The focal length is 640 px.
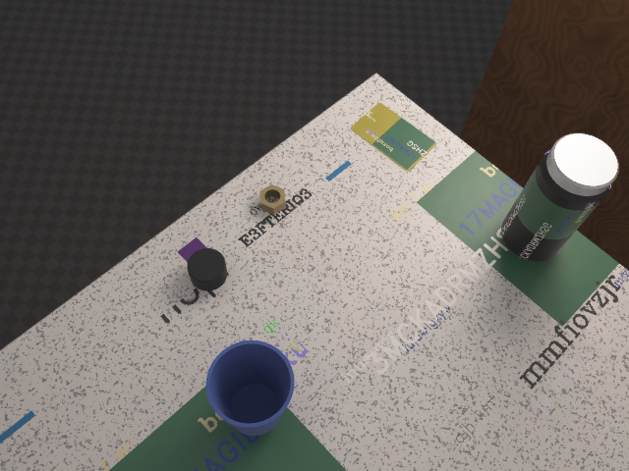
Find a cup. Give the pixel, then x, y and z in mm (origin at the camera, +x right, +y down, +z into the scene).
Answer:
(251, 386), at (-57, 137, 578)

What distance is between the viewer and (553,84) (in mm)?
1019

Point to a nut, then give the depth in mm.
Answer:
[272,192], 672 mm

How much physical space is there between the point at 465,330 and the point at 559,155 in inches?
7.35

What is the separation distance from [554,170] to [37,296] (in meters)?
1.22

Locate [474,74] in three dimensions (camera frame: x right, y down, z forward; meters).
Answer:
(0.449, -0.455, 1.793)

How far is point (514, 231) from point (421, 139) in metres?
0.16

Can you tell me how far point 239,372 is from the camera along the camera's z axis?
0.55m

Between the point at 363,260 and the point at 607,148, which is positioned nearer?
the point at 607,148

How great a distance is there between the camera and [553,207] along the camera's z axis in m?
0.56

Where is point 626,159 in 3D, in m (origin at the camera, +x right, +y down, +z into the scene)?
(0.491, -0.120, 1.003)

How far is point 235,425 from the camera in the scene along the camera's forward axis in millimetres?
481

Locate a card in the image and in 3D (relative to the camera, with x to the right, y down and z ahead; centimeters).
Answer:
(393,136), at (9.0, -11.2, 72.2)

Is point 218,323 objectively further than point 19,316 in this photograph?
No

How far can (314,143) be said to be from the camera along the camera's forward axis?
2.342 ft

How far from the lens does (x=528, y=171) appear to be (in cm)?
118.9

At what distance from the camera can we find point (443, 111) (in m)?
1.72

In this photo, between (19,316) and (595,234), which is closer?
(595,234)

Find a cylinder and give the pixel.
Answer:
(206, 269)

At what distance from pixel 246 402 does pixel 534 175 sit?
1.089 feet

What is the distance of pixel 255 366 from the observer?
548 mm
